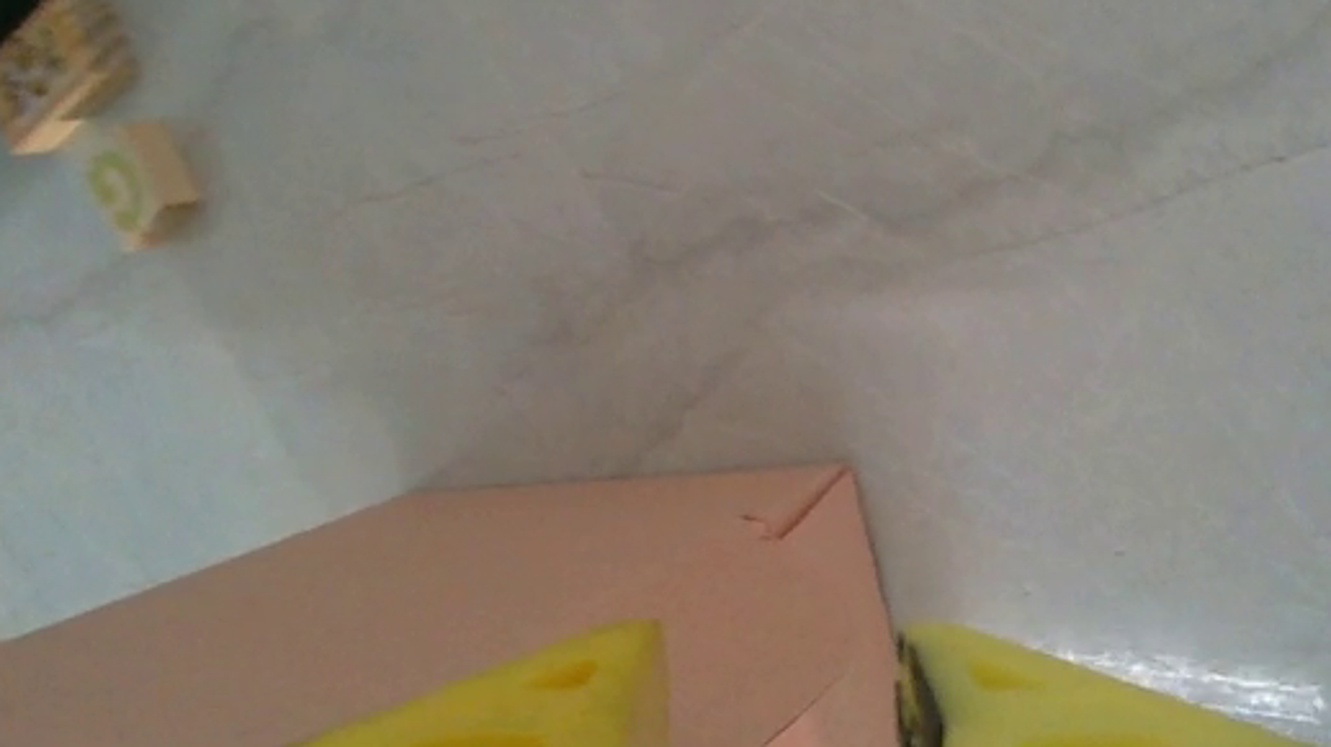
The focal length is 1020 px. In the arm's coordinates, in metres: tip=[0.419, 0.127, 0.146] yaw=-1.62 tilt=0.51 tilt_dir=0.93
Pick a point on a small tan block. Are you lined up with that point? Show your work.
Small tan block: pixel (63, 68)
Spot straight below the gripper: (1043, 356)
Error right in the image ≈ -0.296 m
Error up in the image ≈ 0.067 m
Image right, in the arm's axes = (cos(yaw), sin(yaw)) = (cos(-1.62), sin(-1.62)) = (-0.049, -0.999)
Image up, in the arm's axes = (-sin(yaw), cos(yaw)) = (0.999, -0.049)
Move = error right × image right + error up × image up = -0.296 × (-0.049, -0.999) + 0.067 × (0.999, -0.049) = (0.081, 0.292) m
New position = tip + move = (0.419, 0.127) + (0.081, 0.292) = (0.500, 0.419) m
Length of the move = √(0.081² + 0.292²) = 0.303 m
Lined up (within 0.02 m)? 0.303 ≥ 0.02, so no
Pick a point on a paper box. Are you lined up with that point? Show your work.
Paper box: pixel (91, 725)
Spot straight below the gripper: (1043, 356)
Error right in the image ≈ -0.130 m
Error up in the image ≈ -0.047 m
Image right, in the arm's axes = (cos(yaw), sin(yaw)) = (cos(-1.62), sin(-1.62)) = (-0.049, -0.999)
Image up, in the arm's axes = (-sin(yaw), cos(yaw)) = (0.999, -0.049)
Move = error right × image right + error up × image up = -0.130 × (-0.049, -0.999) + (-0.047) × (0.999, -0.049) = (-0.041, 0.132) m
New position = tip + move = (0.419, 0.127) + (-0.041, 0.132) = (0.378, 0.259) m
Length of the move = √((-0.041)² + 0.132²) = 0.138 m
Lined up (within 0.02 m)? 0.138 ≥ 0.02, so no
